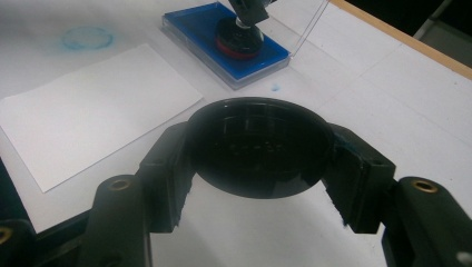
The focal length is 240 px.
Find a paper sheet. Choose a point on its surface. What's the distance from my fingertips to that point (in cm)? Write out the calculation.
Where the fingertips would meet: at (254, 147), depth ≈ 11.2 cm
Paper sheet: at (95, 105), depth ≈ 20.7 cm
Forward = object depth - fingertip depth = 20.7 - 11.2 = 9.5 cm
Right of the fingertips ≈ -13.0 cm
Down from the fingertips ≈ -3.1 cm
Straight-line distance = √(forward² + right² + down²) = √(9.5² + (-13.0)² + (-3.1)²) = 16.4 cm
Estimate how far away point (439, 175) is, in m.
0.224
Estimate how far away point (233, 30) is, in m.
0.244
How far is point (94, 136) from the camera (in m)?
0.189
